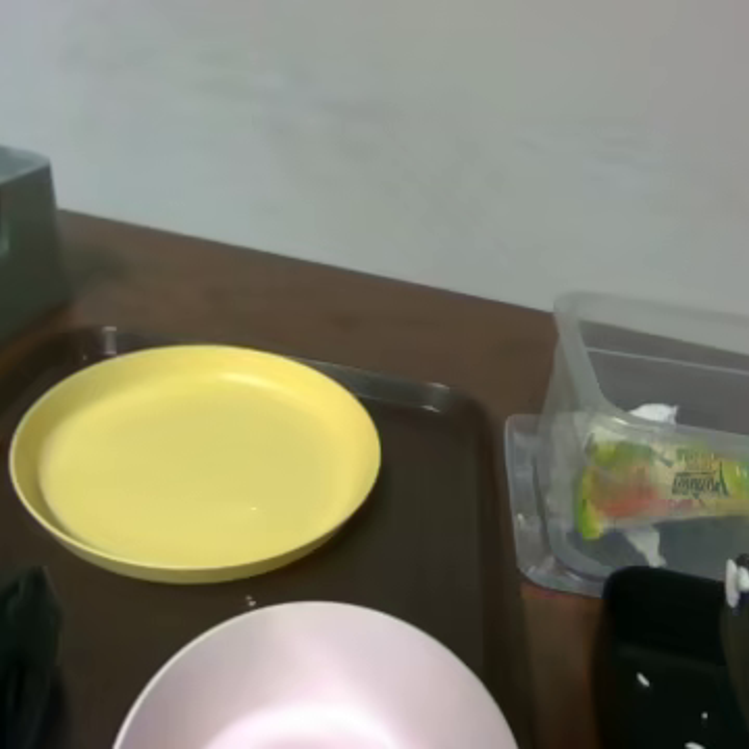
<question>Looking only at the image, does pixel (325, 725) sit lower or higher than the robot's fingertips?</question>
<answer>lower</answer>
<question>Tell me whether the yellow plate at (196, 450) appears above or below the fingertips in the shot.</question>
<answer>above</answer>
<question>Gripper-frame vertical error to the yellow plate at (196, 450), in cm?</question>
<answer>12.2 centimeters down</answer>
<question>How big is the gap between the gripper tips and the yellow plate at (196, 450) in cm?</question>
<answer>29.3 centimeters</answer>
